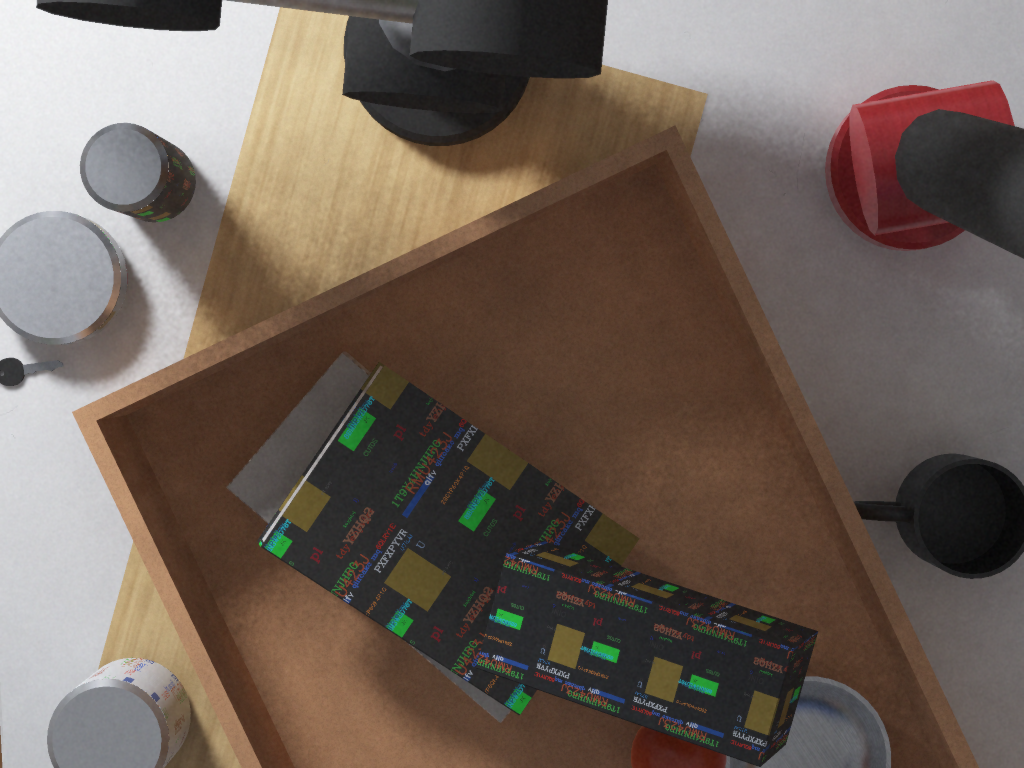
**Question:** What distance is the can at (137, 173) from the camera at, in m? Reply in plain English.
**Answer:** About 1.47 m from the camera.

**Question:** For my depth test, please say which of pixel (224, 282) and pixel (459, 40) is the farther object. Reply in plain English.
**Answer:** Pixel (224, 282), by depth.

**Question:** From the viewpoint of this shot, is the key at (20, 370) under 0.76 m away?
**Answer:** nope

**Question:** distance from camera to the box at (647, 651), in m? Reply in plain English.
**Answer:** Approximately 1.44 m.

**Question:** I'd like the distance from the camera to pixel (120, 691). Measure in m. Reply in plain English.
**Answer:** The camera is 1.50 m from pixel (120, 691).

